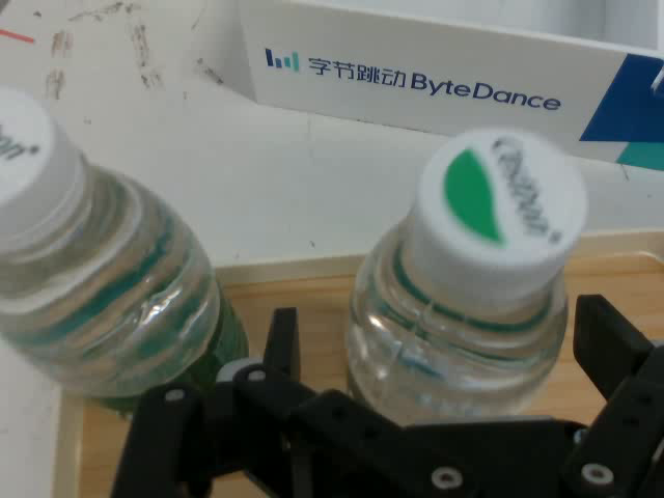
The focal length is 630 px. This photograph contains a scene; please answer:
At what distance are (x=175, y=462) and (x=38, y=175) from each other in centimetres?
6.2

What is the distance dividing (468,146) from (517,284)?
0.092 feet

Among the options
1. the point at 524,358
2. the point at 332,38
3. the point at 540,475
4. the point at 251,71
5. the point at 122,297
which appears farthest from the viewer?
the point at 251,71

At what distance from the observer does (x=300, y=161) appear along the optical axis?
351 millimetres

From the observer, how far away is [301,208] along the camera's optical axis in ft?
1.109

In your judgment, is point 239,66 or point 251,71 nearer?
point 251,71

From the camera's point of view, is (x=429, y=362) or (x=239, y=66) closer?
(x=429, y=362)

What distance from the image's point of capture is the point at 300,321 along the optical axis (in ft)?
1.015

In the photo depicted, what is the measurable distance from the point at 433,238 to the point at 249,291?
212mm

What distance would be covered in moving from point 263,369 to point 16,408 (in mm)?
210

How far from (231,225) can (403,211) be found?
0.092 metres

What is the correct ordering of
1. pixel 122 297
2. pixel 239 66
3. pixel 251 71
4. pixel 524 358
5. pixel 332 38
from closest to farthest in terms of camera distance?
pixel 524 358, pixel 122 297, pixel 332 38, pixel 251 71, pixel 239 66

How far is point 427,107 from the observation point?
0.339 meters

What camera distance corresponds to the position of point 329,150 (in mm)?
354

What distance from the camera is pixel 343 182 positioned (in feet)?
1.131

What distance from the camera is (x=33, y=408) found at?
0.968 ft

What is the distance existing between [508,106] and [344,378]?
0.162m

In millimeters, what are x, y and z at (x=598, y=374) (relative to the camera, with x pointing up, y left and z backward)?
(-34, -72, -171)

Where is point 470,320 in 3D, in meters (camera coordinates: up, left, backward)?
(-0.015, -0.028, -0.129)

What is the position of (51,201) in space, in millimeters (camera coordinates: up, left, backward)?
(10, 58, -131)

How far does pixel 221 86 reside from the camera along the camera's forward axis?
0.374m

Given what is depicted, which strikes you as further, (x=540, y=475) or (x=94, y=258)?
(x=94, y=258)

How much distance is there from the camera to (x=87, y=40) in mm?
391
